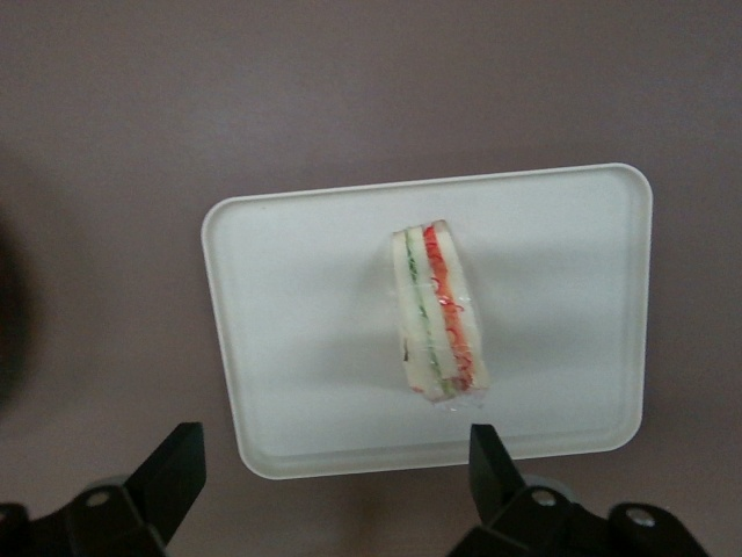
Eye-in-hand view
Width-wise, the sandwich comes in at 56 millimeters.
Of the cream tray and the sandwich, the one nearer the lens is the sandwich.
Side to side, the width of the cream tray is about 268 millimeters.
The overall length of the cream tray works out to 381 millimeters.
The physical length of the sandwich comes to roughly 144 millimeters.
